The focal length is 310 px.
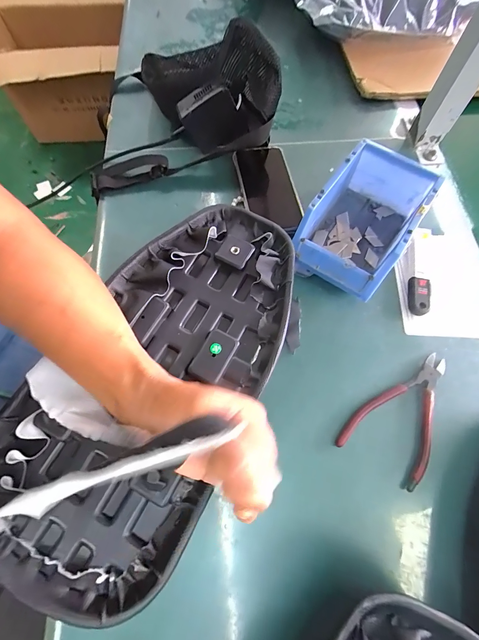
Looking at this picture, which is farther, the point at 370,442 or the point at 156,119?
the point at 156,119

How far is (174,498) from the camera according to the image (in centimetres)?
24.7

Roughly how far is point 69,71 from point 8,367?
4.784 feet

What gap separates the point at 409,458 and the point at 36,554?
0.35 m

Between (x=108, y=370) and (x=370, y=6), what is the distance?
0.74 meters

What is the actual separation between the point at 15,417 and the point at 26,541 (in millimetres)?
95

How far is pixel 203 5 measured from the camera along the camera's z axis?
2.389ft

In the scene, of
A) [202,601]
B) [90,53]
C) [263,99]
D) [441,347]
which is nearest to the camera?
[202,601]

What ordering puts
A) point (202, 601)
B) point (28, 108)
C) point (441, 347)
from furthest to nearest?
1. point (28, 108)
2. point (441, 347)
3. point (202, 601)

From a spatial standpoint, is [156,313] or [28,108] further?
[28,108]

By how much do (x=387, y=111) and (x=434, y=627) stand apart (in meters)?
0.73

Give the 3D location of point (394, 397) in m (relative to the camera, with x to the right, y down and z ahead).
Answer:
(0.176, 0.087, 0.348)

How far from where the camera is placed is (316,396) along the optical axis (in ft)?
1.16

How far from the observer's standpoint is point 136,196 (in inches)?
18.55

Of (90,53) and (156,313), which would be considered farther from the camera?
(90,53)

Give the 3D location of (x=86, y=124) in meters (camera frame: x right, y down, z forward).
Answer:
(-0.750, -0.960, 1.502)

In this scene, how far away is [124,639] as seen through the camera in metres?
0.29

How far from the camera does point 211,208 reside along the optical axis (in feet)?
1.16

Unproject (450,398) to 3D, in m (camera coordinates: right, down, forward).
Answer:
(0.257, 0.095, 0.373)

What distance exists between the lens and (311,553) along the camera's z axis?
0.32 meters

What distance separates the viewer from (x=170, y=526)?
0.787 feet

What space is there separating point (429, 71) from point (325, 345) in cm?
82.6

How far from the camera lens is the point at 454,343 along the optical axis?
383 millimetres
